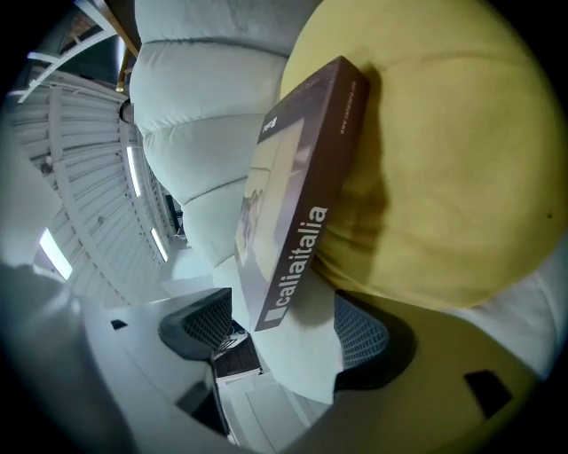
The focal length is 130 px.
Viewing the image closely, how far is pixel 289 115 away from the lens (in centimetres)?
8.3

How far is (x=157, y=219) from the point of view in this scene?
3.51 metres

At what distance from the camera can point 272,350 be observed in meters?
0.14

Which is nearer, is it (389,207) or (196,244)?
(389,207)

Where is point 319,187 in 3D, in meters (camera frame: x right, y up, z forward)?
(0.022, 0.024, 0.079)

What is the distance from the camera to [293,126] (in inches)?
2.96

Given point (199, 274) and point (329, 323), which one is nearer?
point (329, 323)

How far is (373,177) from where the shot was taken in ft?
0.27

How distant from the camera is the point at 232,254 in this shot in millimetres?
287

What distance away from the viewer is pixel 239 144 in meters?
0.23

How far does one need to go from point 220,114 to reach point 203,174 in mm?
127

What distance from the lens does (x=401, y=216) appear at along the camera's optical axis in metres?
0.07

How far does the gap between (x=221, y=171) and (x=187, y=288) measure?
5.06 m

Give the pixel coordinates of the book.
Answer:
(297,195)

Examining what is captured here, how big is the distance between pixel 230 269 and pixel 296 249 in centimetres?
22.7

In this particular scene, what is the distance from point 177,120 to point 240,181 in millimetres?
187

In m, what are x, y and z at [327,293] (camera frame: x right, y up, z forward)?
(0.050, -0.077, 0.143)

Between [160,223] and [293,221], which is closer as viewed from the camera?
[293,221]
